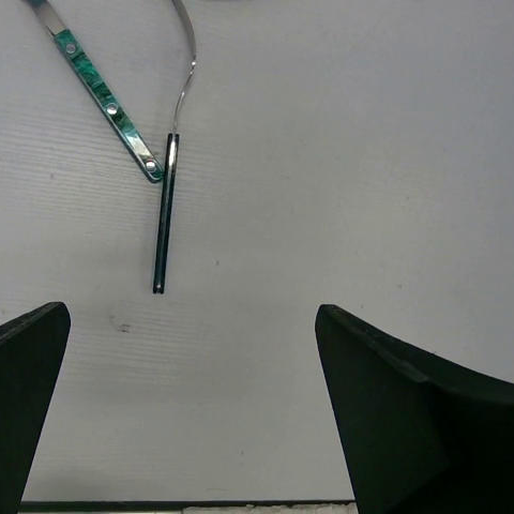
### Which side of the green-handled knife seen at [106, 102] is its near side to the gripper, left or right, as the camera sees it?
right

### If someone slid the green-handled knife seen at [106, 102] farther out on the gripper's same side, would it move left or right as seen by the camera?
left

